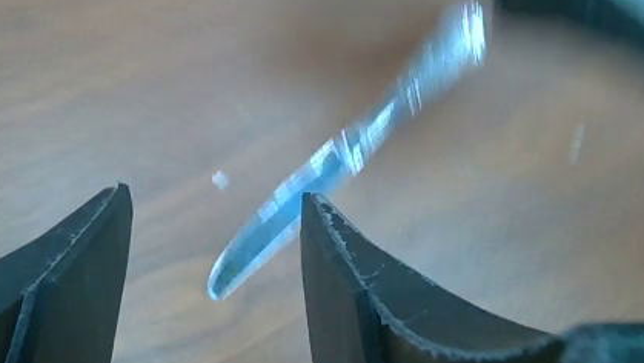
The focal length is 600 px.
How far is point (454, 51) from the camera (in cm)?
37.4
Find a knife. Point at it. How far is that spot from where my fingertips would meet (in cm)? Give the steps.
Where the fingertips would meet: pixel (213, 207), depth ≈ 14.8 cm
Knife: pixel (454, 49), depth ≈ 37.4 cm
Ahead = object depth - fingertip depth = 37.4 - 14.8 = 22.6 cm
Right of the fingertips ≈ 13.8 cm
Down from the fingertips ≈ -6.1 cm
Distance = √(ahead² + right² + down²) = √(22.6² + 13.8² + (-6.1)²) = 27.2 cm
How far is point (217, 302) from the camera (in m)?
0.345
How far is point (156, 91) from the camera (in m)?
0.368
